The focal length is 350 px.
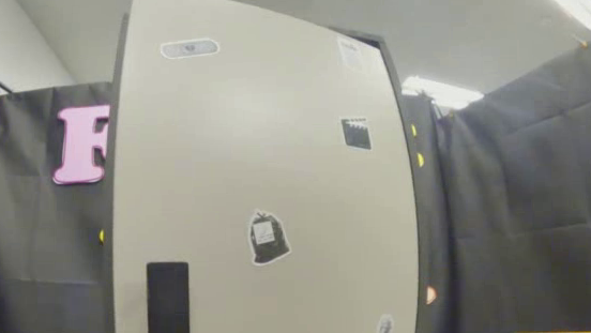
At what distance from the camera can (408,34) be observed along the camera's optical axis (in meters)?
2.473

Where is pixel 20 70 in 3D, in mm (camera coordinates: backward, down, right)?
(-1750, -893, -1801)

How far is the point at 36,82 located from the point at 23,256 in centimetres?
195.5

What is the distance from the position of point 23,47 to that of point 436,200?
2.752 m

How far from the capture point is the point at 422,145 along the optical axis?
140.8 cm

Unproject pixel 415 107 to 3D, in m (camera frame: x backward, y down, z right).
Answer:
(-1.512, -0.320, 0.571)

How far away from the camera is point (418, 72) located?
2.970 m

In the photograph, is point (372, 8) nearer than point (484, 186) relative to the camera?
No

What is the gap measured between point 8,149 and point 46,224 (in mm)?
377

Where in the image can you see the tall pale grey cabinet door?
[267,261]

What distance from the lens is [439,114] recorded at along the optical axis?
1.552 meters

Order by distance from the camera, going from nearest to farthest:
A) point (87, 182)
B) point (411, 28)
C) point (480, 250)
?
point (87, 182) → point (480, 250) → point (411, 28)

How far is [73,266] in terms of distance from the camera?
0.810 metres

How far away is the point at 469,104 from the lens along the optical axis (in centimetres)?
147.8

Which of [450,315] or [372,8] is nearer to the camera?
[450,315]

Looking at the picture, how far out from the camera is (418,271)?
43.7 centimetres

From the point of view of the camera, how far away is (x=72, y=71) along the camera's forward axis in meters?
2.686

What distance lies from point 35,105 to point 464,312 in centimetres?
181.0
